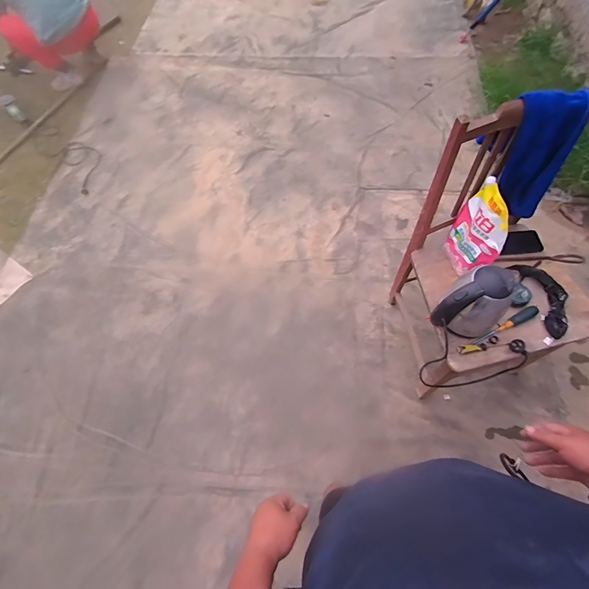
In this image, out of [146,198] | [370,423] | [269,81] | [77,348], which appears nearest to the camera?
[370,423]

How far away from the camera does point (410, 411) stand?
131.0cm

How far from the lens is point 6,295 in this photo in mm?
1585

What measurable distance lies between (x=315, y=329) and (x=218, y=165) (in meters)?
1.11

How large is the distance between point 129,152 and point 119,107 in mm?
398

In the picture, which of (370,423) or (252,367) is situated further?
(252,367)

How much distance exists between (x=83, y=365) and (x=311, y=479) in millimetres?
1019

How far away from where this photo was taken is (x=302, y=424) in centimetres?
129.2

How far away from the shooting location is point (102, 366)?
142.8 cm

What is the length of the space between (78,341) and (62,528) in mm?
669

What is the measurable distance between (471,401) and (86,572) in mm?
1446

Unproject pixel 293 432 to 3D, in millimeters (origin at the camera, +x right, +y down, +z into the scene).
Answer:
(-3, 517, 1295)

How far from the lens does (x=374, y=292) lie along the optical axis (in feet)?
5.10

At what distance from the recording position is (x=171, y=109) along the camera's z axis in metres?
2.14

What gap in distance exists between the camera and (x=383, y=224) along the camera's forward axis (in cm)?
170.7

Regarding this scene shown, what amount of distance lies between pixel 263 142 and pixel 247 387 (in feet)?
4.52

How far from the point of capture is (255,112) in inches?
83.21

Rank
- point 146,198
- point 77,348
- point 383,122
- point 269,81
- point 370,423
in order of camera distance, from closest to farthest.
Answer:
point 370,423 < point 77,348 < point 146,198 < point 383,122 < point 269,81

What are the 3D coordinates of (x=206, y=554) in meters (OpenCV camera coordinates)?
(-0.289, 0.850, 1.131)

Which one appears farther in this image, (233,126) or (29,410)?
(233,126)

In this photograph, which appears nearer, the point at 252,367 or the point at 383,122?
the point at 252,367

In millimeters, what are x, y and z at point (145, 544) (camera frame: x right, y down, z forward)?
(-498, 834, 1153)

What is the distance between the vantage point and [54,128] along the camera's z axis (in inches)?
75.79
